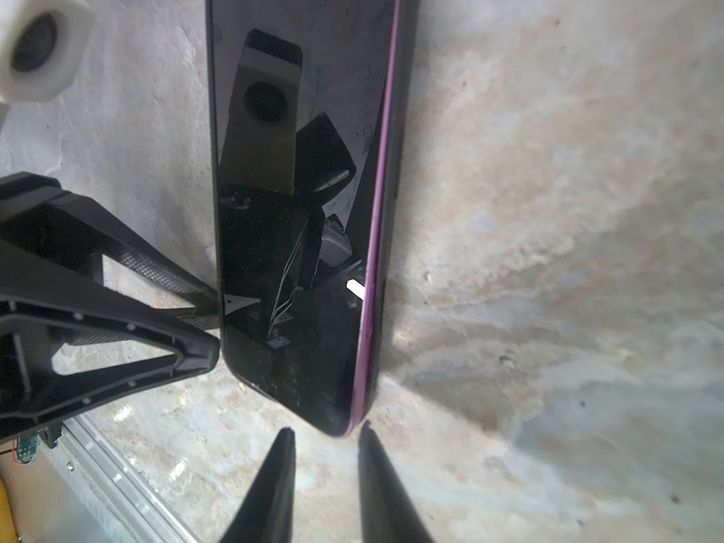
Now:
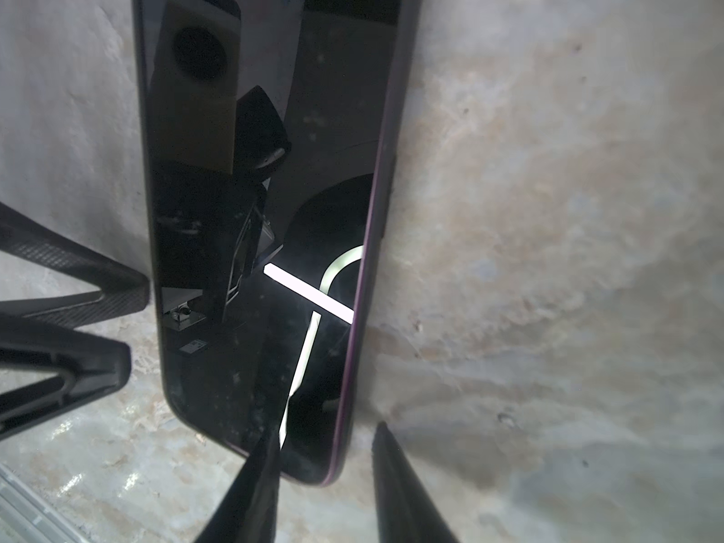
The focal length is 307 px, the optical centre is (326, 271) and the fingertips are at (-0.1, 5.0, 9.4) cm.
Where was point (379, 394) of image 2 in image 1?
[393, 341]
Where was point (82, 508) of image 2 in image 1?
[143, 454]
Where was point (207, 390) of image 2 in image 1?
[253, 346]
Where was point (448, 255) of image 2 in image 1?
[451, 210]
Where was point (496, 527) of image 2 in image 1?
[501, 470]
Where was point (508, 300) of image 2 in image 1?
[506, 248]
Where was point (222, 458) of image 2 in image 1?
[260, 405]
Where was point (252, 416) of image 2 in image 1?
[287, 369]
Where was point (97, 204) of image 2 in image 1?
[170, 183]
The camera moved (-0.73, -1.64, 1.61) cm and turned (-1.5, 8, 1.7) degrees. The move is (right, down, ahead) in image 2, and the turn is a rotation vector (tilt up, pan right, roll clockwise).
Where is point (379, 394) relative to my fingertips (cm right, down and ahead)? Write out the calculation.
Match in image 1: (393, 341)
Lens distortion: small
Corrected for the turn = (393, 341) rotated by (1.5, -8, -1.7) degrees = (351, 330)
Shift in y = 330 - 394 = -64 px
Pixels from centre = 330 - 271 = 59 px
Depth = (focal length * move down - pixels from centre * move ahead) / shift = (307 * (-1.64) - 59 * 1.61) / (-64) = (-503.48 - 94.99) / (-64) = -598.47 / (-64) = 9.4 cm
Right of the camera ~ 1.6 cm
Down from the camera ~ 3.5 cm
Offset = (right, down, depth) - fingertips = (1.6, 3.5, 9.4) - (-0.1, 5.0, 9.4) = (1.7, -1.5, 0.0) cm
Would closing now pinch that exact spot? maybe
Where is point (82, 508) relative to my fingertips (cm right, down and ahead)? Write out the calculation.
Match in image 1: (143, 454)
Lens distortion: small
Corrected for the turn = (143, 454) rotated by (1.5, -8, -1.7) degrees = (89, 467)
Shift in y = 467 - 508 = -41 px
Pixels from centre = 467 - 271 = 196 px
Depth = (focal length * move down - pixels from centre * move ahead) / shift = (307 * (-1.64) - 196 * 1.61) / (-41) = (-503.48 - 315.56) / (-41) = -819.04 / (-41) = 20.0 cm
Right of the camera ~ -16.0 cm
Down from the camera ~ 14.5 cm
Offset = (right, down, depth) - fingertips = (-16.0, 14.5, 20.0) - (-0.1, 5.0, 9.4) = (-15.9, 9.5, 10.6) cm
Would closing now pinch that exact spot? no
